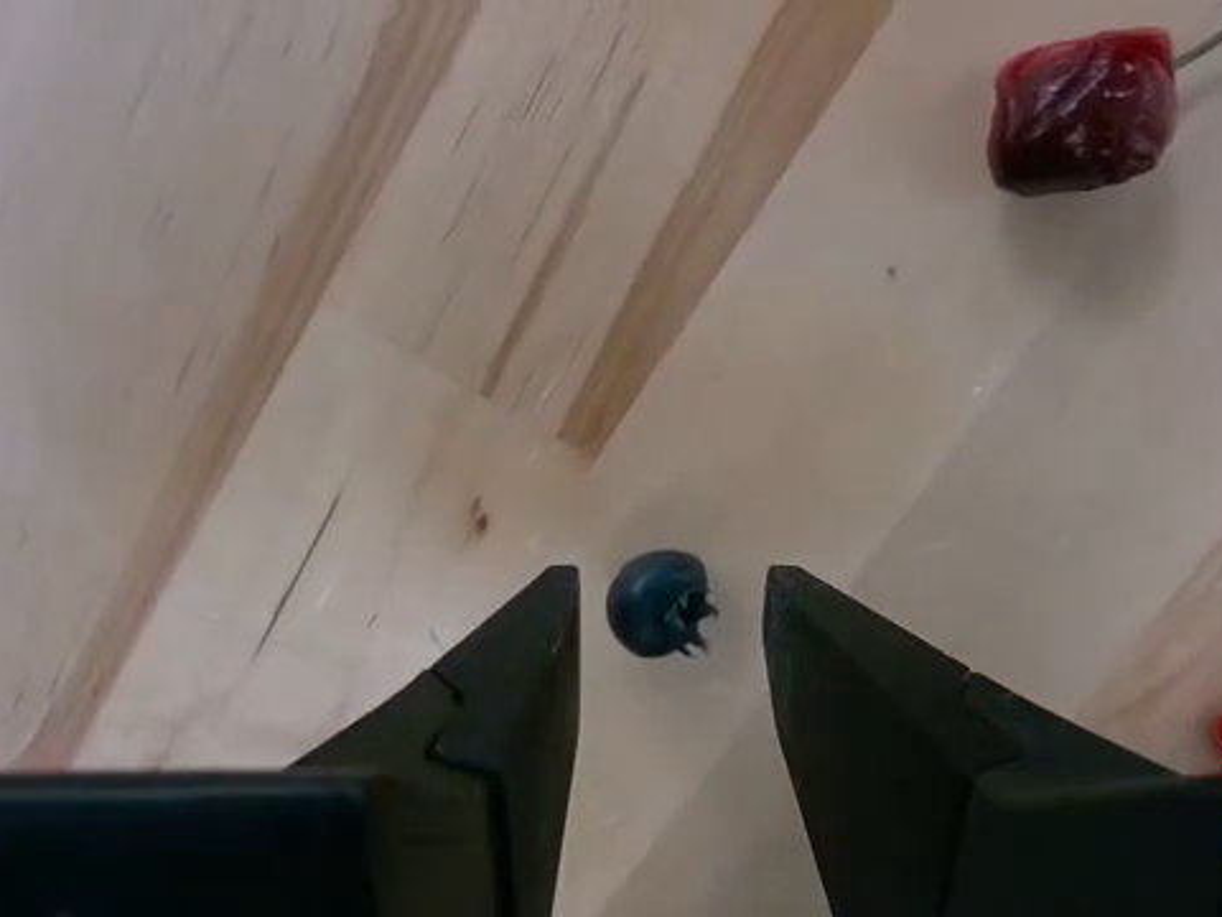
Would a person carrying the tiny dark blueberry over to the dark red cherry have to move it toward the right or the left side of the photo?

right

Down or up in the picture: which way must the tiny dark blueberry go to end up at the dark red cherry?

up

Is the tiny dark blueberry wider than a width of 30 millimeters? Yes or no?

no

